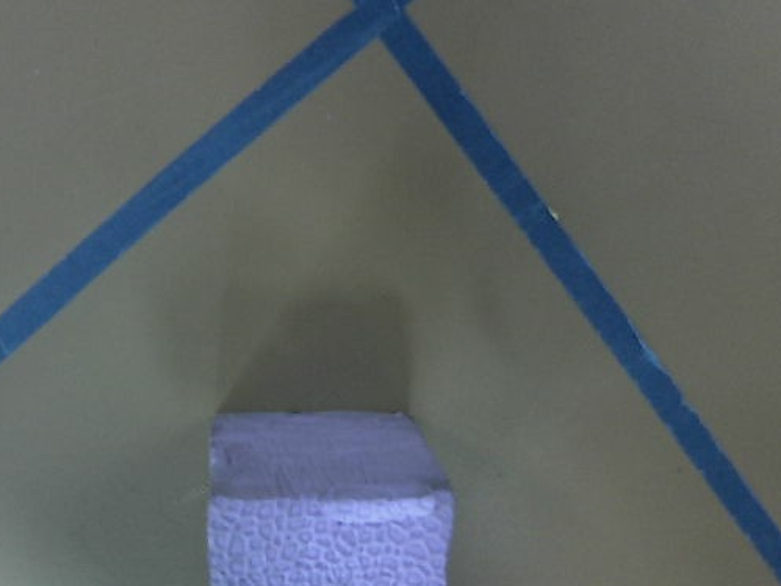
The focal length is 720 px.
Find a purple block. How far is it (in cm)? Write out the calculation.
Position in the image: (331, 506)
Edges: (212, 570), (445, 566)
Size in pixels = sqrt((445 - 212)^2 + (570 - 566)^2) = 233 px
Actual size ≈ 5.0 cm
Distance from the camera = focal length * actual size / size in pixels = 720 * 5.0 / 233 = 15.5 cm
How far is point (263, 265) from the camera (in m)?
0.207
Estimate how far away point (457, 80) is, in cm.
20.0
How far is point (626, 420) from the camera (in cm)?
22.3
